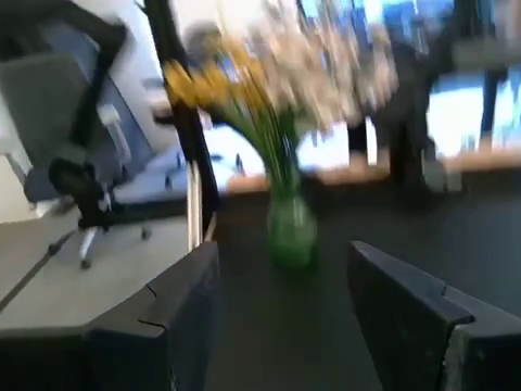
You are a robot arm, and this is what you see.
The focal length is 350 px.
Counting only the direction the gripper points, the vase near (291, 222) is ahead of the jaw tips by 34.0 cm.
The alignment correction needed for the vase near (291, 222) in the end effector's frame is 3.3 cm to the right and 14.7 cm down.
